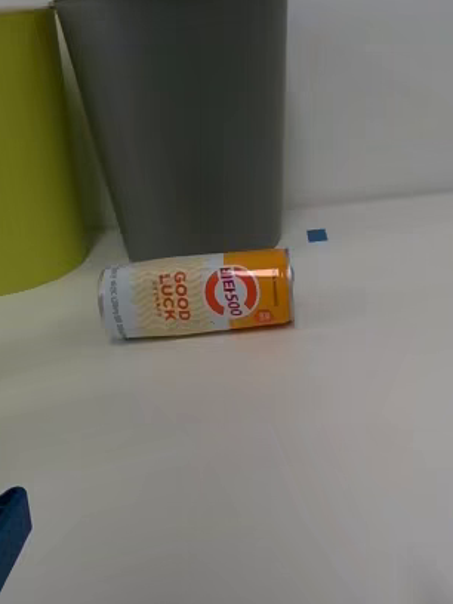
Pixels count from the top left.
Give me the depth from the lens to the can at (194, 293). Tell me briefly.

About 39.4 cm.

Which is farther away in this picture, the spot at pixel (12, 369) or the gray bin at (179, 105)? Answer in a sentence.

The gray bin at (179, 105) is farther.

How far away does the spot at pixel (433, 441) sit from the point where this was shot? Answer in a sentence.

That's 28.3 cm.

